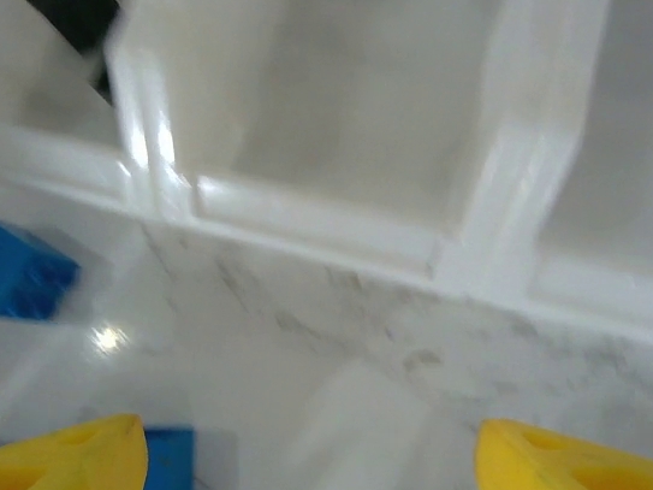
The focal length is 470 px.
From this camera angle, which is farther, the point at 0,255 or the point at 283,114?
the point at 283,114

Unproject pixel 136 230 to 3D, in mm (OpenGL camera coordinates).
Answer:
(-89, 7, -217)

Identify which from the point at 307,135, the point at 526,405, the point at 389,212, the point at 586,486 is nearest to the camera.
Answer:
the point at 586,486

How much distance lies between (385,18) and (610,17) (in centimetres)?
9.9

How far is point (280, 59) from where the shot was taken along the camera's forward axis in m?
0.228

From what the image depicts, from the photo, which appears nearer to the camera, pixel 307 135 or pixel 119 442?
pixel 119 442

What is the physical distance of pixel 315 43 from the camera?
0.229 meters

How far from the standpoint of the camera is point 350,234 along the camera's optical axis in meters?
0.167

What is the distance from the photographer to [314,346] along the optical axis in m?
0.198

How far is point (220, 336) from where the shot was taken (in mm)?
202

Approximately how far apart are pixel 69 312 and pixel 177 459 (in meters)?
0.088

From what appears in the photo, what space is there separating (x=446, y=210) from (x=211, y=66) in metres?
0.110

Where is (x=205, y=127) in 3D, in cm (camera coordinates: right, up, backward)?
(-4.6, 4.5, -18.0)

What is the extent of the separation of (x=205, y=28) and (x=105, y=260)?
0.376ft

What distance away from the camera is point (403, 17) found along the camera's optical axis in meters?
0.228

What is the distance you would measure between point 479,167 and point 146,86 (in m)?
0.107

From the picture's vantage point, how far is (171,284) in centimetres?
21.0

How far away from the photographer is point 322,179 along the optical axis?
21.2 cm

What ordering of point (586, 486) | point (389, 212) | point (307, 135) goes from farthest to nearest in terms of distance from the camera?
point (307, 135)
point (389, 212)
point (586, 486)

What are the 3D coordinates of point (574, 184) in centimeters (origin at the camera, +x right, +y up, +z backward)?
(10.3, 2.5, -20.1)

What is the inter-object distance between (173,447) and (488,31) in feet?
0.727

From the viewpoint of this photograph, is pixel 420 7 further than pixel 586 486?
Yes

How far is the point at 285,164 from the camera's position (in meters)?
0.215
